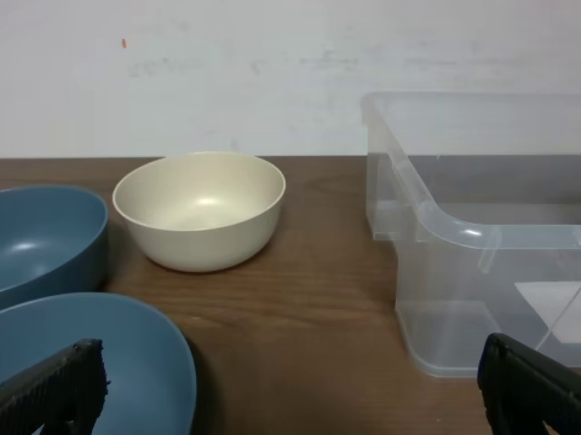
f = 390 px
closest between pixel 450,322 and pixel 552,154: Pixel 450,322
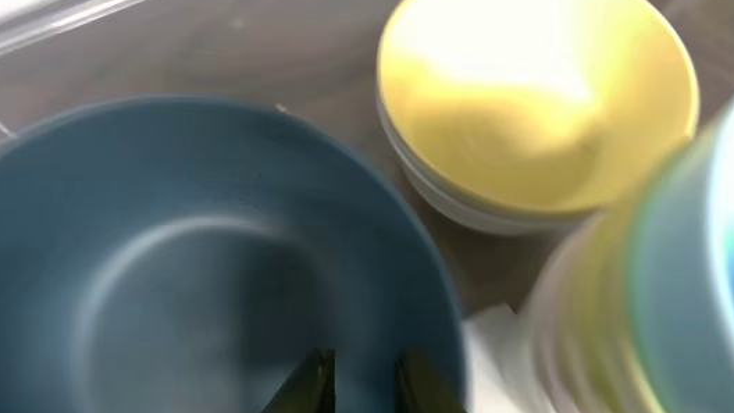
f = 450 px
closest between pixel 505,337 and pixel 307,405: Pixel 307,405
